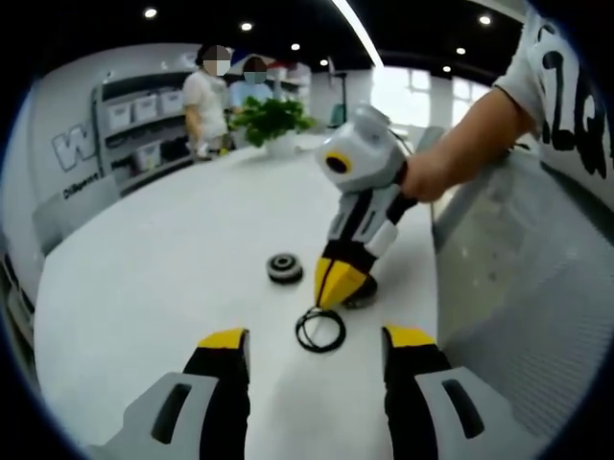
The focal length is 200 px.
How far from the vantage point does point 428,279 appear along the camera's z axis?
0.748 feet

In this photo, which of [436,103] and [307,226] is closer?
[307,226]

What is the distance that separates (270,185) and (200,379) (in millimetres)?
540

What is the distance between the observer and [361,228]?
0.186 m

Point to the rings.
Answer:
(318, 330)

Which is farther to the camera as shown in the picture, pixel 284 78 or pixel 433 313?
pixel 284 78

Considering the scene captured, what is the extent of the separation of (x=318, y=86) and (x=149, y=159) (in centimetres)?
395.6

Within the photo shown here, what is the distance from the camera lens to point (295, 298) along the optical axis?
0.713 ft

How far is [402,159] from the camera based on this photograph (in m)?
0.184

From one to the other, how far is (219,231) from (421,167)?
336 millimetres

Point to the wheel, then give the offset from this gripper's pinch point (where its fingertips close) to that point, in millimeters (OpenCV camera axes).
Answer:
(283, 268), offset (-37, -19, 116)

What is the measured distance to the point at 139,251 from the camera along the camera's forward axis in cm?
29.5

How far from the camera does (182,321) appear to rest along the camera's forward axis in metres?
0.182

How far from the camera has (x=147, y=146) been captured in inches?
58.20

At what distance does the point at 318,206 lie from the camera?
0.417m

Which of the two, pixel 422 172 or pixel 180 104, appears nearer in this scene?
pixel 422 172

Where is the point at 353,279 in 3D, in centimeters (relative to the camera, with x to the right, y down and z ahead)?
(3.6, 3.9, 17.2)

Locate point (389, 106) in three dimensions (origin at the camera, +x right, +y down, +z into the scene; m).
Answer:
(1.757, -2.933, 3.751)

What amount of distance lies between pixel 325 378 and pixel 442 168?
0.805 feet
